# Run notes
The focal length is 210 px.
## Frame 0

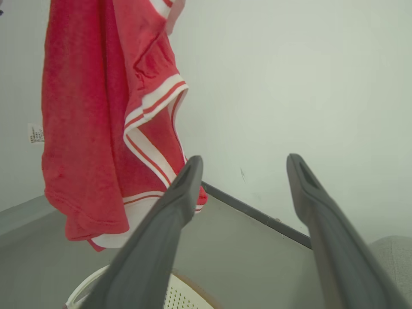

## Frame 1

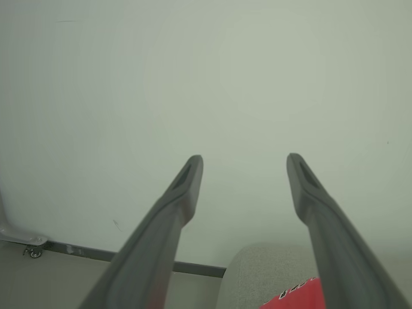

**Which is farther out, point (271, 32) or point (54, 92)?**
point (54, 92)

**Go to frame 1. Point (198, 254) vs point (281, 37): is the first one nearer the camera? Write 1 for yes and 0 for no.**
0

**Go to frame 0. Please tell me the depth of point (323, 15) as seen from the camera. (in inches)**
23.4 inches

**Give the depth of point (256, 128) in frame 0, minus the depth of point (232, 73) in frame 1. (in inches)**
6.4 inches

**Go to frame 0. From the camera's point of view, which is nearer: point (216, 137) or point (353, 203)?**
point (353, 203)

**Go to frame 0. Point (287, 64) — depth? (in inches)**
27.0 inches

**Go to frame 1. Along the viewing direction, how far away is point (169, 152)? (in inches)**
29.7 inches

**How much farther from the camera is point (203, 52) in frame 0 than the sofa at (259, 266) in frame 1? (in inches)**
15.9 inches

